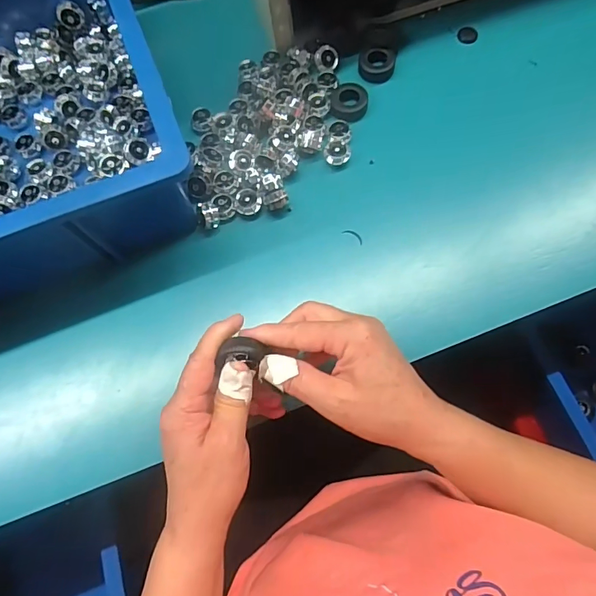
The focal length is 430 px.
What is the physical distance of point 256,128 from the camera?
44.3cm

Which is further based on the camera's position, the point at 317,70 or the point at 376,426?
the point at 317,70

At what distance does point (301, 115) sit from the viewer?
1.466 ft

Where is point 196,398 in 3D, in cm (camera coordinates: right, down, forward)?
(-6.8, 6.7, 29.0)

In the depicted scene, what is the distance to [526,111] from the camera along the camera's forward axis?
1.501 ft

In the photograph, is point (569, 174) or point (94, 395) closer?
point (94, 395)

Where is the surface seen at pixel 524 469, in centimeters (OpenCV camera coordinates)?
(15.0, 11.4, 28.6)

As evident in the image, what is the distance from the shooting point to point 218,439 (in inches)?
10.96

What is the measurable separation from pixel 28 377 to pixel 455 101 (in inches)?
19.88

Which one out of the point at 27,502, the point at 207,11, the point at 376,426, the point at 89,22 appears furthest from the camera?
the point at 207,11

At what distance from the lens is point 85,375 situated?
0.381 metres

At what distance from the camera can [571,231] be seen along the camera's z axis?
0.410 metres

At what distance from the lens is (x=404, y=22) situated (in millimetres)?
502

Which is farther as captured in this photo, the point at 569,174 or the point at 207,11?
the point at 207,11

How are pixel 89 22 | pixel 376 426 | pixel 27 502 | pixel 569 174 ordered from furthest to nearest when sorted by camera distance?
1. pixel 89 22
2. pixel 569 174
3. pixel 27 502
4. pixel 376 426

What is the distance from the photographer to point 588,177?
1.405ft

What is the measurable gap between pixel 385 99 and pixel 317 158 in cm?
10.7

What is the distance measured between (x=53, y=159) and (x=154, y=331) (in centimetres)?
20.6

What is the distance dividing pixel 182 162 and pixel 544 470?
0.328m

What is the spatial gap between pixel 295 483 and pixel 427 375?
9.44 inches

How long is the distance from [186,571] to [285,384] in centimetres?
12.9

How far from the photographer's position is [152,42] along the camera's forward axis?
1.689 feet

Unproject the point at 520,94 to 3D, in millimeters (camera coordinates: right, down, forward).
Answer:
(239, -217, 466)
